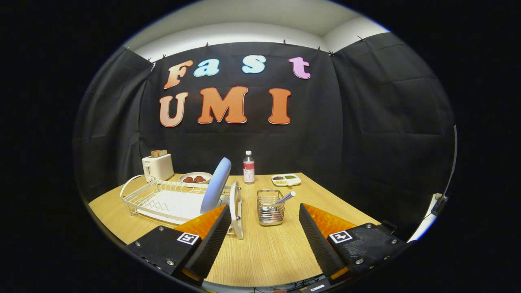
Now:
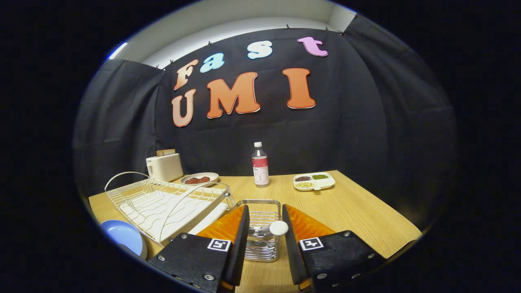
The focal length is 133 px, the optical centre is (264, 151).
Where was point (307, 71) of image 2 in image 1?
[288, 92]
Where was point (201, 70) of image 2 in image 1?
[195, 73]
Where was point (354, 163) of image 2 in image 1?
[314, 168]
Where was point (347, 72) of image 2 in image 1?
[322, 96]
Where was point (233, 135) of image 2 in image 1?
[221, 141]
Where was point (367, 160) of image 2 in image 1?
[325, 166]
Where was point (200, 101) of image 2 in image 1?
[191, 105]
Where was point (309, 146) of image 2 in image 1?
[281, 154]
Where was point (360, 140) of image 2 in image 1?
[321, 151]
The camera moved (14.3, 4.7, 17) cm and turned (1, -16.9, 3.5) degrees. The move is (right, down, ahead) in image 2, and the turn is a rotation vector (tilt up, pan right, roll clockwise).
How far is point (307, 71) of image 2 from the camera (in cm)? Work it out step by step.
Same point in image 1: (288, 92)
Lens distortion: too large to triangulate
Depth by eye ≈ 60.9 cm
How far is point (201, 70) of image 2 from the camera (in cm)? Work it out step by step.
Same point in image 1: (195, 73)
Lens distortion: too large to triangulate
Depth by eye ≈ 76.6 cm
